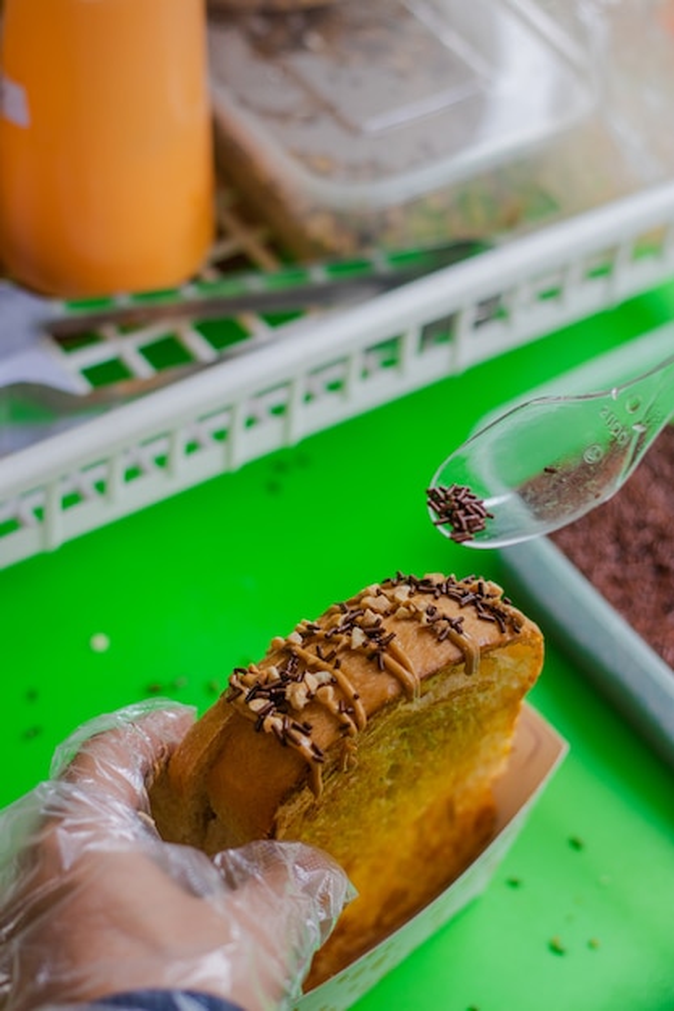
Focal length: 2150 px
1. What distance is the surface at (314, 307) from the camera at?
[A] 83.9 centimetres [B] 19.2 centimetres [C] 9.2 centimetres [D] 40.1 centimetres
A
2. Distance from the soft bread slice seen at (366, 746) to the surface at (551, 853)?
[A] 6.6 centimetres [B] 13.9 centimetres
B
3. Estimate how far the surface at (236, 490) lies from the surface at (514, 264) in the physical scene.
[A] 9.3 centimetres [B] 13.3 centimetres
B
